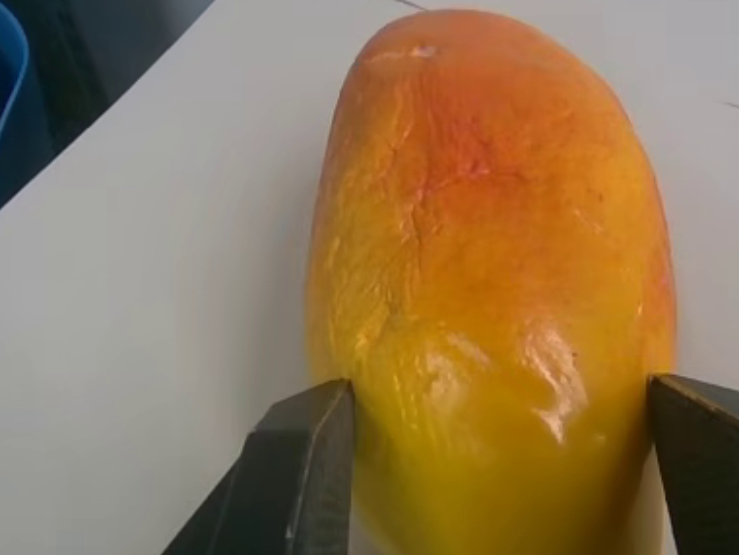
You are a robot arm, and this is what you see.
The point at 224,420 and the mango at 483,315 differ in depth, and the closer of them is the mango at 483,315.
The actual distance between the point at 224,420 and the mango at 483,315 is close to 0.071m.
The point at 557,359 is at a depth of 0.088m.
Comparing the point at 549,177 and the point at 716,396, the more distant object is the point at 549,177.
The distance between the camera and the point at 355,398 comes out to 0.094m.
